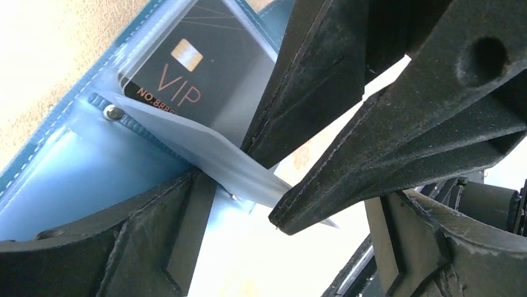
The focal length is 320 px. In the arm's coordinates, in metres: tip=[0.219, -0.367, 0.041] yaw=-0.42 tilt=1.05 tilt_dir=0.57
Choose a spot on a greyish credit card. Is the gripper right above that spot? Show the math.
Greyish credit card: at (188, 78)
Where the gripper would land: (244, 163)
Offset right in the picture ≈ -0.037 m
Offset up in the picture ≈ 0.043 m
Picture right, in the arm's axes = (cos(yaw), sin(yaw)) = (cos(-0.42), sin(-0.42)) = (0.913, -0.408)
Picture up, in the arm's axes = (-sin(yaw), cos(yaw)) = (0.408, 0.913)
Move = offset right × picture right + offset up × picture up = -0.037 × (0.913, -0.408) + 0.043 × (0.408, 0.913) = (-0.016, 0.054) m
Target = tip + move = (0.219, -0.367) + (-0.016, 0.054) = (0.203, -0.313) m
Distance to move = √((-0.016)² + 0.054²) = 0.056 m
Lined up (within 0.02 m)? 0.056 ≥ 0.02, so no
